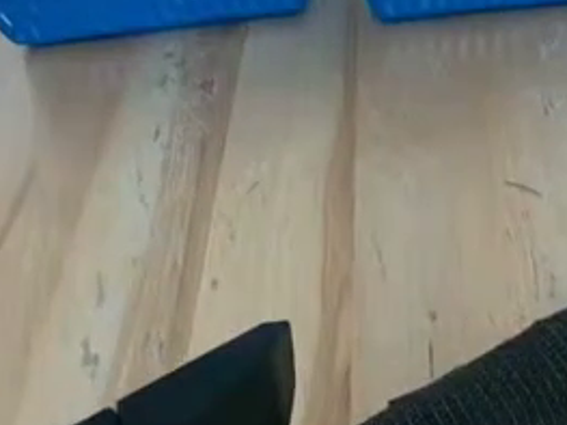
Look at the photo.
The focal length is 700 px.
sensor-to-surface at (430, 236) distance ... 21cm.
estimated depth of the surface at (192, 199) ... 25cm.
the surface at (253, 100) camera distance ... 27cm.
deeper object, the surface at (98, 20) vs the surface at (369, 143) ... The surface at (98, 20).
estimated 3D distance, the surface at (253, 100) to the surface at (98, 20) ... 8cm.
the surface at (430, 236) / the surface at (192, 199) distance ... 8cm.
camera-nearest of the surface at (72, 357) and the surface at (376, 61) ... The surface at (72, 357).
Distance (the surface at (369, 143), the surface at (376, 61)) ... 4cm.
